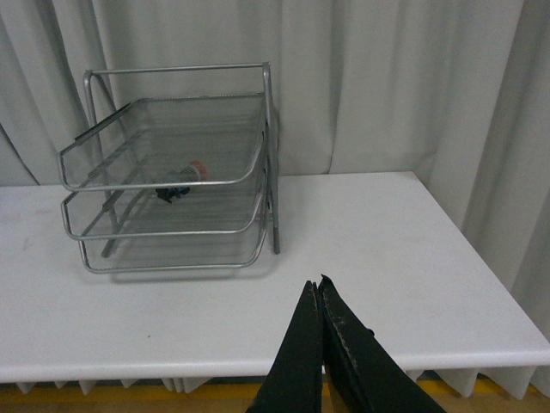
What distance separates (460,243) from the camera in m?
0.55

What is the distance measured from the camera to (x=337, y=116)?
2.187 ft

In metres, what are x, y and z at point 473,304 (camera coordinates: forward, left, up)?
(0.441, -0.258, -0.121)

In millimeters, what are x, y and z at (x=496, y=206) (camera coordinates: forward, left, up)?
(720, -469, 10)

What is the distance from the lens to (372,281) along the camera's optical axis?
482mm

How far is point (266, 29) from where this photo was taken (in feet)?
1.91

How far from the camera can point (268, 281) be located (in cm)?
48.8

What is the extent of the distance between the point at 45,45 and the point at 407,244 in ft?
2.29

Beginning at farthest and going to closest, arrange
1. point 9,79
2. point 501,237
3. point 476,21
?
point 501,237 > point 9,79 > point 476,21

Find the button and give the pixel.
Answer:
(181, 178)

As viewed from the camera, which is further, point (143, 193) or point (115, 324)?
point (143, 193)

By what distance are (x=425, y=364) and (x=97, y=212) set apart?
0.48 metres

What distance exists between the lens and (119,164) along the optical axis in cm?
57.5

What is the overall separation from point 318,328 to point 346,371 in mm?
11

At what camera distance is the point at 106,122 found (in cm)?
54.6

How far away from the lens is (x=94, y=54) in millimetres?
589

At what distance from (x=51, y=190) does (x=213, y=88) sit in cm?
43.3

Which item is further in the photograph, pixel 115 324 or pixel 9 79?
pixel 9 79
